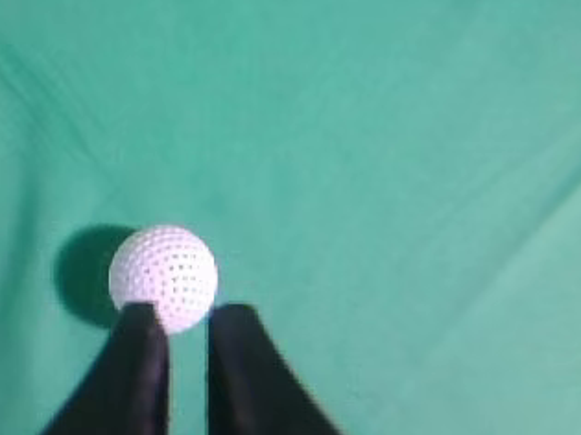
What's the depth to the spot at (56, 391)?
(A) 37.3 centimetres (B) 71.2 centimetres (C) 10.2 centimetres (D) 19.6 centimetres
(A)
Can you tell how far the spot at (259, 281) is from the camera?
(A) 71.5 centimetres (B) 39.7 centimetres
(B)
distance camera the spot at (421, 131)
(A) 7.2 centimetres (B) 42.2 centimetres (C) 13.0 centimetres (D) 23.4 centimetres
(B)
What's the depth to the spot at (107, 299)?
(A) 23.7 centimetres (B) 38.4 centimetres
(B)
